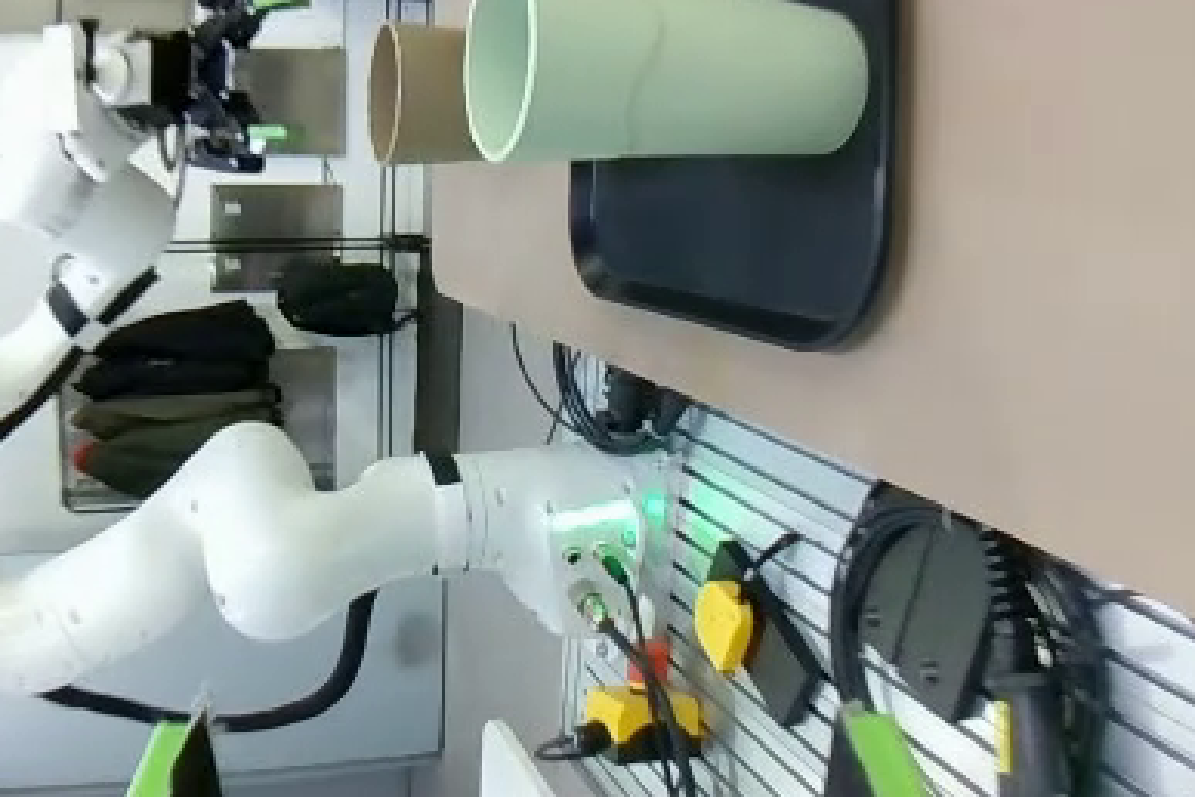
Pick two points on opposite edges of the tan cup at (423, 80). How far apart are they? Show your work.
Physical span: about 7.7 cm
Edge pixels: (423, 26), (423, 162)
Span in the image = 162 - 26 = 136 px
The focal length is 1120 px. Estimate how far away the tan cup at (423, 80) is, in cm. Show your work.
Distance = focal length * physical span / span in the image = 1120 * 7.7 / 136 = 63.4 cm
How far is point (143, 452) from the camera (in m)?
3.944
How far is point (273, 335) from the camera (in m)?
4.316
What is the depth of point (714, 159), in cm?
58.6
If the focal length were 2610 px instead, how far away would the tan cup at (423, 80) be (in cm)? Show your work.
Distance = focal length * physical span / span in the image = 2610 * 7.7 / 136 = 147.8 cm
